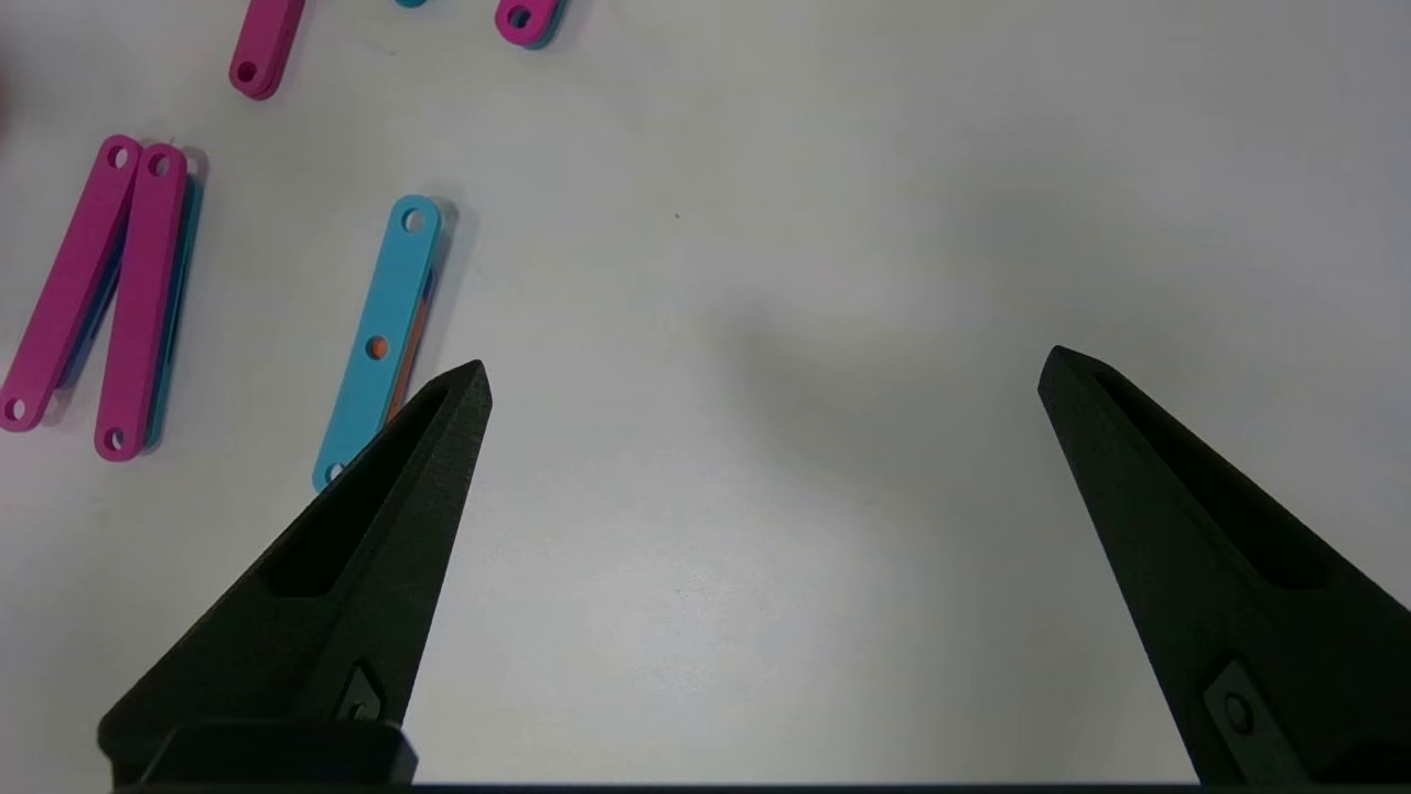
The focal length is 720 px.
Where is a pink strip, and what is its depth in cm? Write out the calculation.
Position in the image: (154, 224)
Endpoints: (117, 460), (165, 145)
Apparent size = √((165 - 117)² + (460 - 145)²) = 319 px
Real size ≈ 12.8 cm
Depth = focal length × real size / apparent size = 720 × 12.8 / 319 = 28.9 cm
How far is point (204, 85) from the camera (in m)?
0.301
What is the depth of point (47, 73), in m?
0.313
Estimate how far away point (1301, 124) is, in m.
0.238
